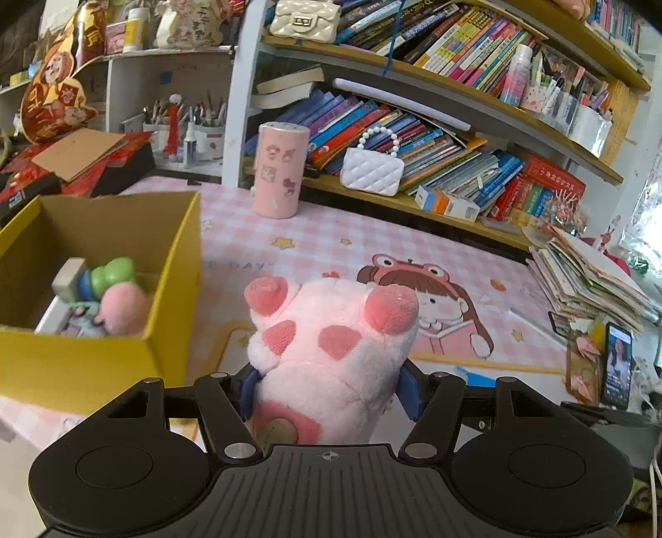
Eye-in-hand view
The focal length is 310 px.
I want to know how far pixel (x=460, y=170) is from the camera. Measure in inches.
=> 25.4 inches
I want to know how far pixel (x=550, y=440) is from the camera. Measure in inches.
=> 2.1 inches
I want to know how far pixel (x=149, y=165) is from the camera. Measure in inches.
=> 24.4 inches
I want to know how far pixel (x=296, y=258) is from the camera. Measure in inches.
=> 18.3 inches
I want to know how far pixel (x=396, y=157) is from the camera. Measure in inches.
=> 24.2 inches
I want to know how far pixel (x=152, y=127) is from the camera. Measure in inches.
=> 26.6 inches
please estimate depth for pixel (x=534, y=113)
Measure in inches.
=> 18.7 inches
